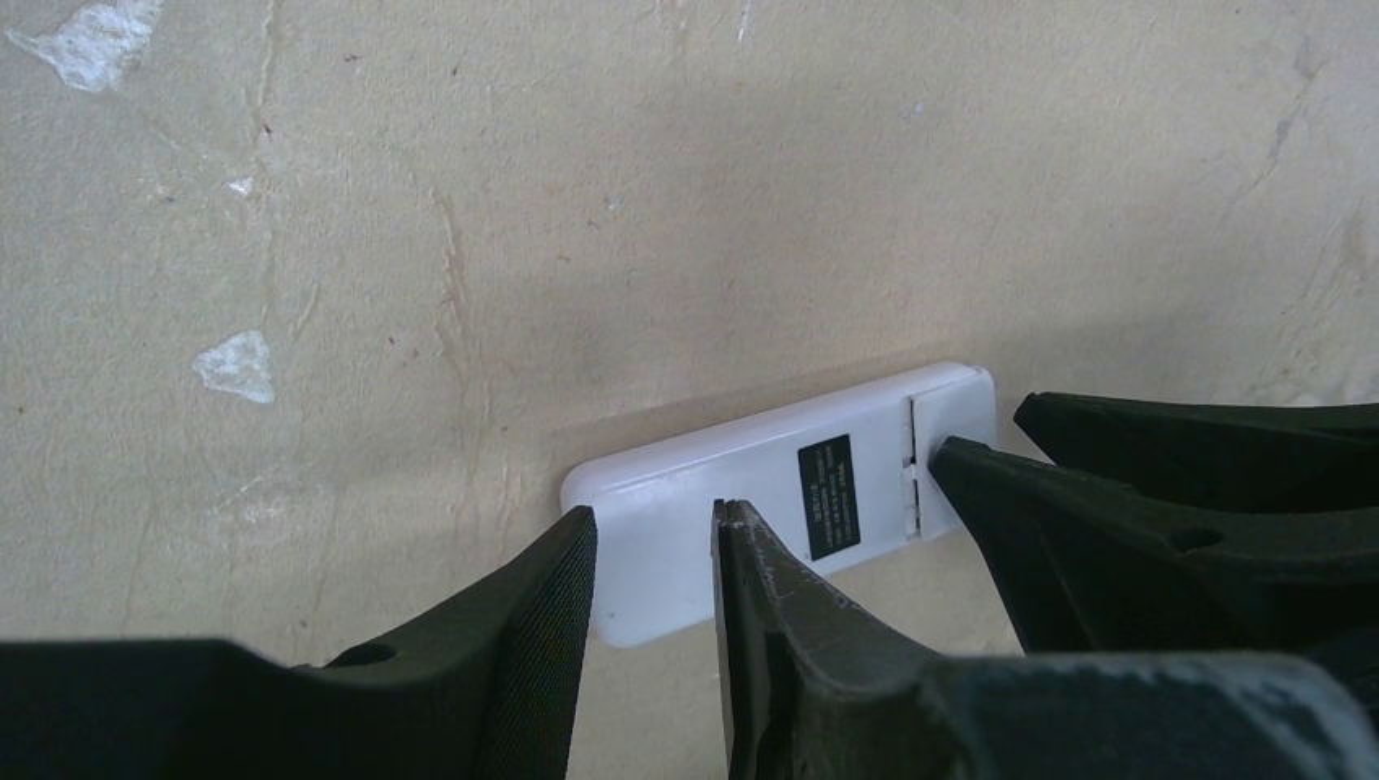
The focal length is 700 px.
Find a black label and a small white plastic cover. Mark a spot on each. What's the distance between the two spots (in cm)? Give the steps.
Black label: at (825, 459), depth ~ 19.9 cm
Small white plastic cover: at (652, 486), depth ~ 18.4 cm
Gap across the image ~ 4.8 cm
Depth gap = 19.9 - 18.4 = 1.5 cm
Straight-line distance = sqrt(gap across the image**2 + depth gap**2) = sqrt(4.8**2 + 1.5**2) = 5.0 cm
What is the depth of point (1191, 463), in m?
0.18
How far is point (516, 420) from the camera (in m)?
0.19
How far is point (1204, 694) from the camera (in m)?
0.03
